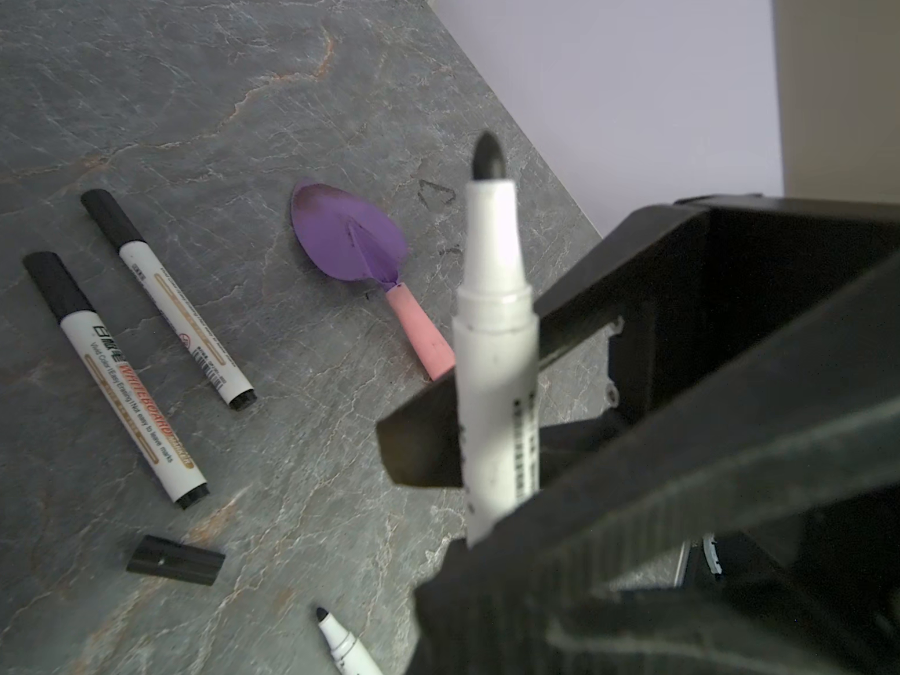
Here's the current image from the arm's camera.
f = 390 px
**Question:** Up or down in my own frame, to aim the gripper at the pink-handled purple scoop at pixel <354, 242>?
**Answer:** The gripper should go up.

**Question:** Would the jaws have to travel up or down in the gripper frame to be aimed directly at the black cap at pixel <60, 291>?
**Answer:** It's up in the gripper's frame.

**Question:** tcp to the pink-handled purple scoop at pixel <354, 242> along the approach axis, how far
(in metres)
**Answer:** Roughly 0.220 m ahead of the tips.

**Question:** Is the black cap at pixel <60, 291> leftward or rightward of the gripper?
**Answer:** Left, I think.

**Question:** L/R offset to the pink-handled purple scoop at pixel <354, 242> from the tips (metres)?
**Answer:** Something like 0.097 m left.

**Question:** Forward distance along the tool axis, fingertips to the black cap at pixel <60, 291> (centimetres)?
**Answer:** That'd be 12.1 cm.

